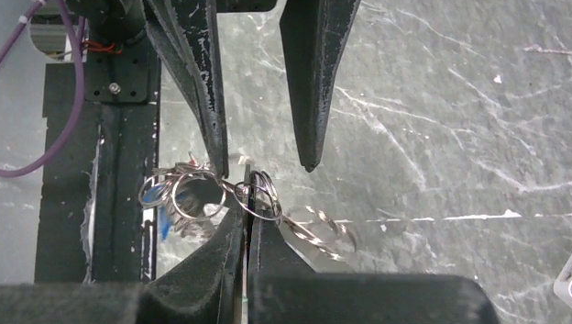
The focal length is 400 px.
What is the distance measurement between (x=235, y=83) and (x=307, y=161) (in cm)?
33.4

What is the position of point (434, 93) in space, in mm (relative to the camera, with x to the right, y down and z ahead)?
(189, -87, 516)

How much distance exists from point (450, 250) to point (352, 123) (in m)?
0.187

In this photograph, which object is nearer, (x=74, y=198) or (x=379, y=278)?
(x=379, y=278)

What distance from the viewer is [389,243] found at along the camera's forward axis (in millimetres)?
459

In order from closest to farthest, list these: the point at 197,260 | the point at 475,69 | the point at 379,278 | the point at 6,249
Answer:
the point at 379,278 < the point at 197,260 < the point at 6,249 < the point at 475,69

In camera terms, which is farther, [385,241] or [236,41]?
[236,41]

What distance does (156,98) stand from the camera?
0.456m

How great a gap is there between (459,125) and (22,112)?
518 millimetres

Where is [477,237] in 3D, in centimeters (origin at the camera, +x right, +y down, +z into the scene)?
(22.6, 8.9, 47.8)

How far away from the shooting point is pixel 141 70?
453mm

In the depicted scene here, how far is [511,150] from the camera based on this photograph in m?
0.513

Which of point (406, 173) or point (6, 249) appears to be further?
point (406, 173)

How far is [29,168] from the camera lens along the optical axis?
0.364m

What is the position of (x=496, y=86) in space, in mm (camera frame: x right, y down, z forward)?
(275, -98, 533)

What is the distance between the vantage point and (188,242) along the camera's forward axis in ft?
1.395

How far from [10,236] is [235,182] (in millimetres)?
240

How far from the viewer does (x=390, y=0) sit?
1.775 feet

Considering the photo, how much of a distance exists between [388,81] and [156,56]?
0.942 feet

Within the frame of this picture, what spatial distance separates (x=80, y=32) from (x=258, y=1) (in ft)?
1.131

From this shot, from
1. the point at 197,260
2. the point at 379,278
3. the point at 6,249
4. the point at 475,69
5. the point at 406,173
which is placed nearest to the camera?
the point at 379,278

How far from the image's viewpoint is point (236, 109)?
470 mm

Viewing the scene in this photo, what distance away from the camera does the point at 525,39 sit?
1.836ft
